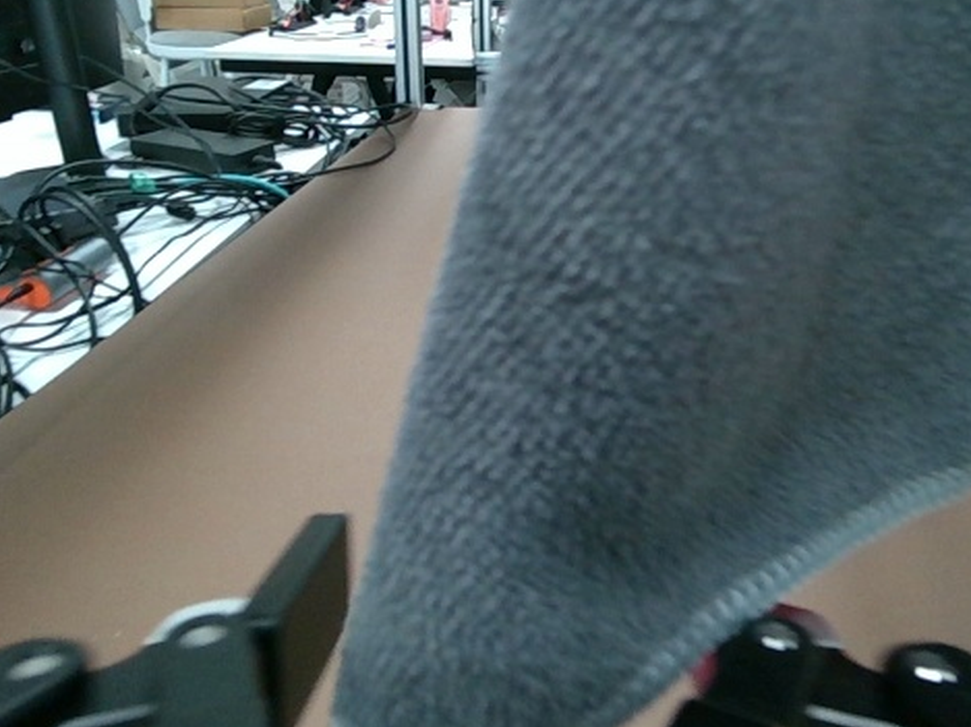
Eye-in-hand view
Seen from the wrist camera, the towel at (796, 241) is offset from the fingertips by 1.5 inches right.
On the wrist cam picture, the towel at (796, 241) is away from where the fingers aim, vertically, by 2.7 inches up.
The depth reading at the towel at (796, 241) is 3.6 inches.
